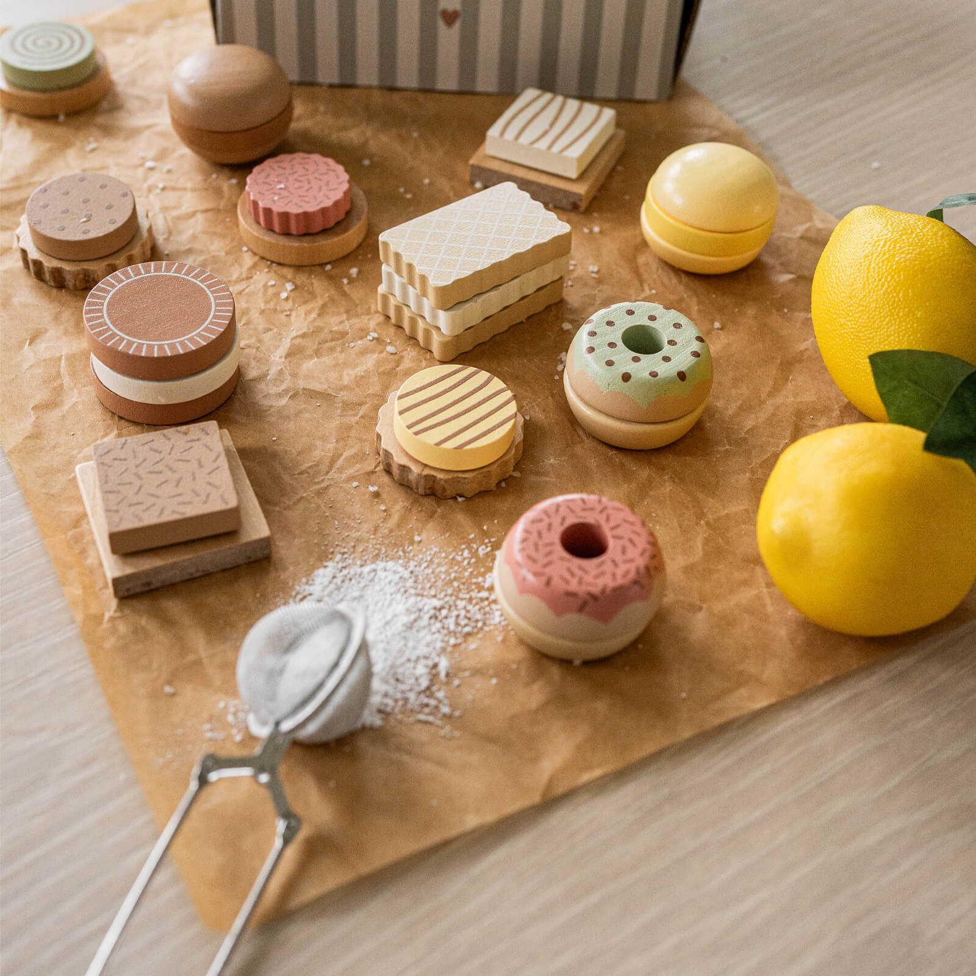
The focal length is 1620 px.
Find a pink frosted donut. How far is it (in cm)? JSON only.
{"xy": [580, 577], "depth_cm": 45.1}
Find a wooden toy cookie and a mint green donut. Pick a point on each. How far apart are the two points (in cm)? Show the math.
Wooden toy cookie: pixel (185, 551), depth ≈ 48.0 cm
Mint green donut: pixel (640, 363), depth ≈ 51.4 cm
Offset across the image ≈ 15.0 cm
Depth offset = 51.4 − 48.0 = 3.4 cm
Total distance = √(offset across the image² + depth offset²) = √(15.0² + 3.4²) = 15.4 cm
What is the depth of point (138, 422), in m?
0.525
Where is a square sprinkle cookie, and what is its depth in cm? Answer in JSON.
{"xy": [166, 487], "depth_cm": 48.1}
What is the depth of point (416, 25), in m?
0.643
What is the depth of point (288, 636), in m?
0.441
